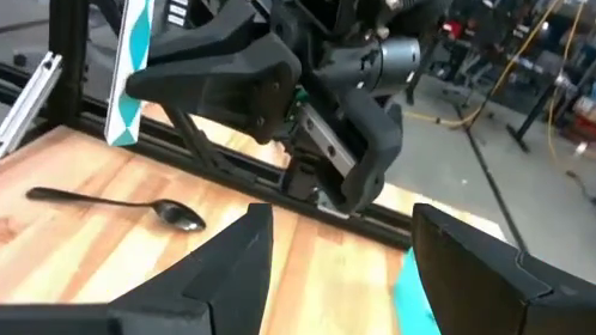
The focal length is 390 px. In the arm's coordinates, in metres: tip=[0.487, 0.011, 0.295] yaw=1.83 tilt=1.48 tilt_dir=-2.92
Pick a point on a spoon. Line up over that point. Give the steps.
Spoon: at (177, 214)
Spot straight below the gripper: below the image
Error right in the image ≈ -0.097 m
Error up in the image ≈ 0.312 m
Image right, in the arm's axes = (cos(yaw), sin(yaw)) = (cos(1.83), sin(1.83)) = (-0.256, 0.967)
Image up, in the arm's axes = (-sin(yaw), cos(yaw)) = (-0.967, -0.256)
Move = error right × image right + error up × image up = -0.097 × (-0.256, 0.967) + 0.312 × (-0.967, -0.256) = (-0.277, -0.174) m
Goal = tip + move = (0.487, 0.011) + (-0.277, -0.174) = (0.210, -0.163) m
Length of the move = √((-0.277)² + (-0.174)²) = 0.327 m
Lined up before the move (within 0.02 m)? 0.327 ≥ 0.02, so no
